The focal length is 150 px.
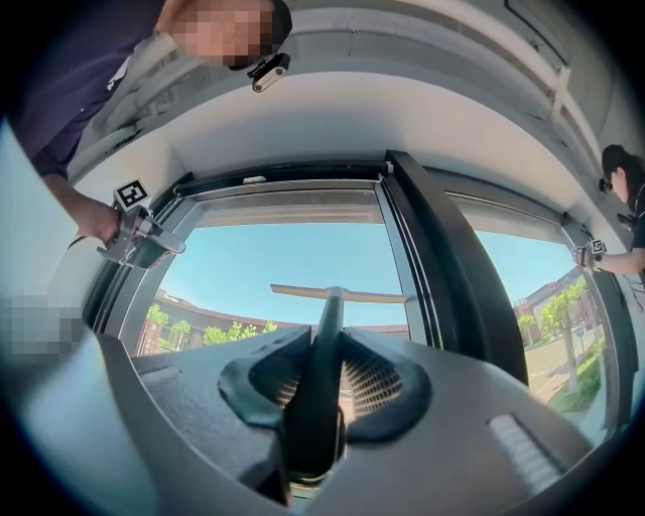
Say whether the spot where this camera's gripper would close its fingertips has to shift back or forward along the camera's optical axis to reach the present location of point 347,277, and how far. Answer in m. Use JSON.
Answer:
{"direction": "forward", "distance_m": 0.216}

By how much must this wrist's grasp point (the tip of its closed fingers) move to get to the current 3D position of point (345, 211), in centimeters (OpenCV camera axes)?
(6.5, -19.0, 33.2)

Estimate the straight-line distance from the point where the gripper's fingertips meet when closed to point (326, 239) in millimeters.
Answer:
299

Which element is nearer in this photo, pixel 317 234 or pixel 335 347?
pixel 335 347

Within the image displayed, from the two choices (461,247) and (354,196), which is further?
(354,196)

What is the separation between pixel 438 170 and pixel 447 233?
41.3cm

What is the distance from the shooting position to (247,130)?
391 mm

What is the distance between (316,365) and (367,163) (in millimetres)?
462

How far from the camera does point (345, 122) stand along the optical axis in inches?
14.70

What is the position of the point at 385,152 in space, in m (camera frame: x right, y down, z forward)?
(0.203, -0.354, 0.436)

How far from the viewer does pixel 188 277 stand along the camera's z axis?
1.174ft

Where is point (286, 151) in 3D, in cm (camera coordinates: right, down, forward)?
(-13.4, -36.5, 45.7)

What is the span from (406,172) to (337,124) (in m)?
0.261

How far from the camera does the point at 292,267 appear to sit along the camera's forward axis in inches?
13.77

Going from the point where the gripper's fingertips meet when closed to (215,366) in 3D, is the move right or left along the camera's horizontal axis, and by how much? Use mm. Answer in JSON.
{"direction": "left", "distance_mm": 36}

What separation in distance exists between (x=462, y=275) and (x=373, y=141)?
1.536 ft

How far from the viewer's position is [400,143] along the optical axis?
1.320ft

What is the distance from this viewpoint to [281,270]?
348mm

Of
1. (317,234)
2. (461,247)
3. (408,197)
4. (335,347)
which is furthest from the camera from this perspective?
(317,234)

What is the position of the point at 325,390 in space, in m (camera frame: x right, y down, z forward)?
(0.000, 0.074, 0.069)

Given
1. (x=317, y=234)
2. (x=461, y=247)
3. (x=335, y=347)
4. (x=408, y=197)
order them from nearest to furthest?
(x=335, y=347) → (x=461, y=247) → (x=408, y=197) → (x=317, y=234)

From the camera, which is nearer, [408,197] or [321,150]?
[408,197]

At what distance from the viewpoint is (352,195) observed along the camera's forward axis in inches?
18.72

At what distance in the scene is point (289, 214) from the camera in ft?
1.491

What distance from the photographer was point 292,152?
1.508 ft

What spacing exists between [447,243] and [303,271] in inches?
11.27

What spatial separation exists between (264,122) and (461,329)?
0.684 metres
